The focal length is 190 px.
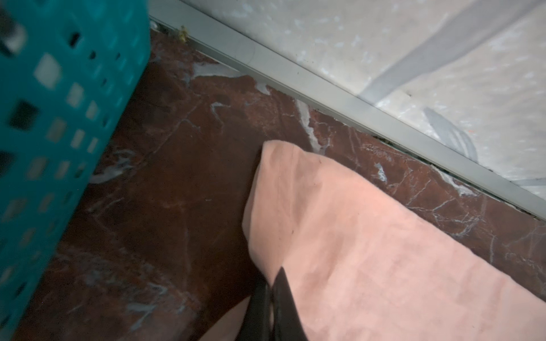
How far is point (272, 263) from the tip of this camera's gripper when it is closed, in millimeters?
11

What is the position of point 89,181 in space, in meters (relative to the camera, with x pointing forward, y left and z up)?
(0.094, 0.090, -0.005)

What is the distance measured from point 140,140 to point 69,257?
0.195ft

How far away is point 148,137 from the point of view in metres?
0.103

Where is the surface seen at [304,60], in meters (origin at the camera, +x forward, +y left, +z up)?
(0.150, -0.025, 0.080)

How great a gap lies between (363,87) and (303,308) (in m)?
0.155

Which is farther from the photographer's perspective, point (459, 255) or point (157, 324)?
point (459, 255)

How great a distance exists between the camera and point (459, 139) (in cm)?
17.7

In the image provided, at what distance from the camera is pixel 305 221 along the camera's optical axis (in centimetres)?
11.6

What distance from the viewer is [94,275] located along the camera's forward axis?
90 mm

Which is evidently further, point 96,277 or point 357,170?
point 357,170

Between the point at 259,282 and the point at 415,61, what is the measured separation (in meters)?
0.155

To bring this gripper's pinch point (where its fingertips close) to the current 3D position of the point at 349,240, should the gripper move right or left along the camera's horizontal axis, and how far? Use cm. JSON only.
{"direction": "right", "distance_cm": 5.1}

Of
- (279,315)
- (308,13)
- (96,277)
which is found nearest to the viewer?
(279,315)

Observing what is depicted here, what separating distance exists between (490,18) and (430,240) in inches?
5.03

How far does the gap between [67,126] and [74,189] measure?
34mm

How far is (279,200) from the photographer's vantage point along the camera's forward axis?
0.375ft

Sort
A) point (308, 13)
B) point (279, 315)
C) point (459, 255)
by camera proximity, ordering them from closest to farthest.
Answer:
1. point (279, 315)
2. point (308, 13)
3. point (459, 255)

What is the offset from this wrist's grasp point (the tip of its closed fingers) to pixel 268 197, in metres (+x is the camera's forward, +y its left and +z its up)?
(0.019, 0.001, 0.036)

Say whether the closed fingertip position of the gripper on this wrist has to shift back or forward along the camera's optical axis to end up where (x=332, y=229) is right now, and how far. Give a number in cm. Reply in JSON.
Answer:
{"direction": "forward", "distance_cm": 2.6}

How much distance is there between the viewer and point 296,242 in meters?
0.114

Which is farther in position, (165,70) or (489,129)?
(489,129)

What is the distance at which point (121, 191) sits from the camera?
0.319 feet

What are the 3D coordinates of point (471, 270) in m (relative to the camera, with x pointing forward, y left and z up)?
(0.149, -0.156, -0.073)

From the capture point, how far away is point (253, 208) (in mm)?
110

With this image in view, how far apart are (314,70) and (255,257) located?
13.8cm

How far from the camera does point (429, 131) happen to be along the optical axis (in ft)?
0.585
